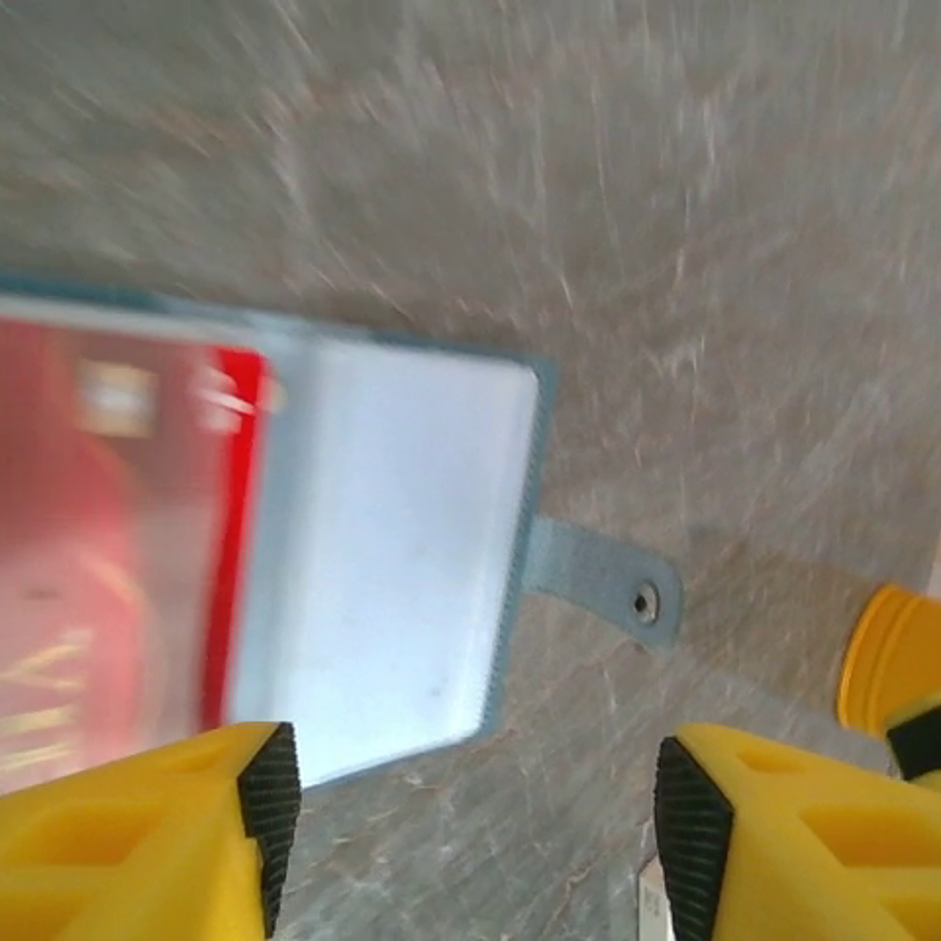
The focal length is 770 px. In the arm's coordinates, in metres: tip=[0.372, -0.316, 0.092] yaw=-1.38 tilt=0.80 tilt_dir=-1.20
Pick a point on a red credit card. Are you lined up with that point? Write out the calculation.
Red credit card: pixel (81, 459)
Where the gripper would land if lowered straight down: (211, 585)
Error right in the image ≈ -0.017 m
Error up in the image ≈ 0.028 m
Image right, in the arm's axes = (cos(yaw), sin(yaw)) = (cos(-1.38), sin(-1.38)) = (0.190, -0.982)
Image up, in the arm's axes = (-sin(yaw), cos(yaw)) = (0.982, 0.190)
Move = error right · image right + error up · image up = -0.017 · (0.190, -0.982) + 0.028 · (0.982, 0.190) = (0.024, 0.022) m
Goal = tip + move = (0.372, -0.316) + (0.024, 0.022) = (0.396, -0.294) m
Distance to move = √(0.024² + 0.022²) = 0.033 m
Lined up (within 0.02 m)? 0.033 ≥ 0.02, so no
